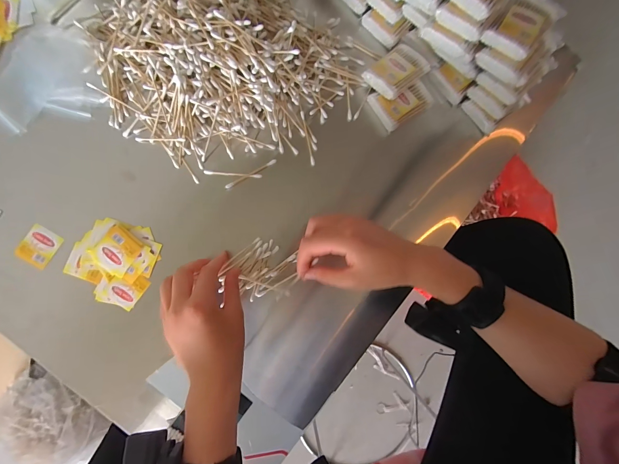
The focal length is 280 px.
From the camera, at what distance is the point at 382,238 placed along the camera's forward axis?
10.50 inches

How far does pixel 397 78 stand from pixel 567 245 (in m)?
1.367

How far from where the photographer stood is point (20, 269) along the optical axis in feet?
1.108

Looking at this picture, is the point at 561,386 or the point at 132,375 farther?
the point at 132,375

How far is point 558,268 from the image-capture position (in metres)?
0.344

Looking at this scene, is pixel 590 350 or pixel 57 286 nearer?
pixel 590 350

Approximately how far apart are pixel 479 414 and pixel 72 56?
2.173ft

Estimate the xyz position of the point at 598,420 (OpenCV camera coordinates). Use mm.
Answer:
(238, 155, 231)

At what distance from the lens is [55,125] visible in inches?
13.50

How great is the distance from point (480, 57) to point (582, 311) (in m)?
1.288

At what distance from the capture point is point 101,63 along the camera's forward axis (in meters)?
0.333

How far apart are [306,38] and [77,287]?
1.444 feet

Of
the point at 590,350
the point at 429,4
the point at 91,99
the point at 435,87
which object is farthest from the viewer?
the point at 435,87

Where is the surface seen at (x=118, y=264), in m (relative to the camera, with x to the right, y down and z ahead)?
(-0.230, 0.040, 0.338)

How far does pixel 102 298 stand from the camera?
13.40 inches

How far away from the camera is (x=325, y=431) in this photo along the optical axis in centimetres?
80.3

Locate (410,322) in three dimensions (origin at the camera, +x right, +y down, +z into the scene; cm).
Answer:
(10.9, 9.8, 30.3)

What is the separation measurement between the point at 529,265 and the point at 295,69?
1.291ft

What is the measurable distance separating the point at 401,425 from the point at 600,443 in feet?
2.314

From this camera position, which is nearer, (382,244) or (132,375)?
(382,244)

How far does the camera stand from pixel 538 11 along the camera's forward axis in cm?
32.2

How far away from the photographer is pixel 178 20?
30.8 centimetres

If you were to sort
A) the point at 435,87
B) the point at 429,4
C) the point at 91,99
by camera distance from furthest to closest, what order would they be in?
the point at 435,87 > the point at 91,99 > the point at 429,4
